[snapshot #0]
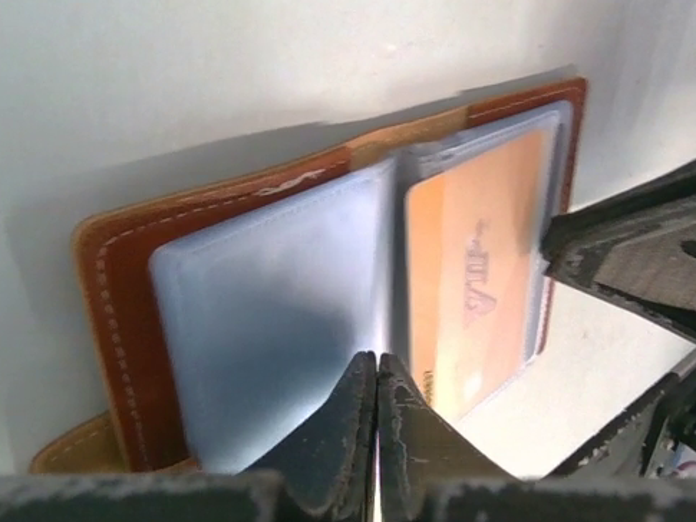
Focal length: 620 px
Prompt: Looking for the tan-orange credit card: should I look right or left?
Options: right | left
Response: right

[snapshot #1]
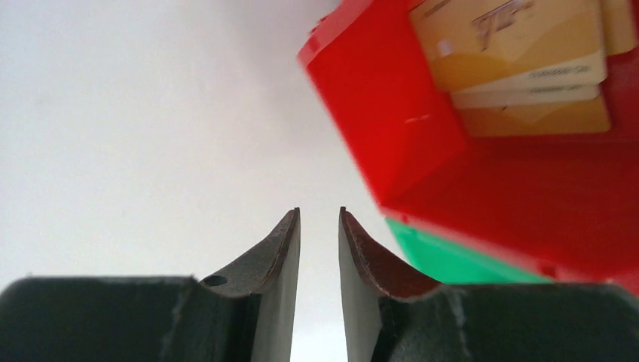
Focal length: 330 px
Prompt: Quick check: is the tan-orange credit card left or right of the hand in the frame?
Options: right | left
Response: right

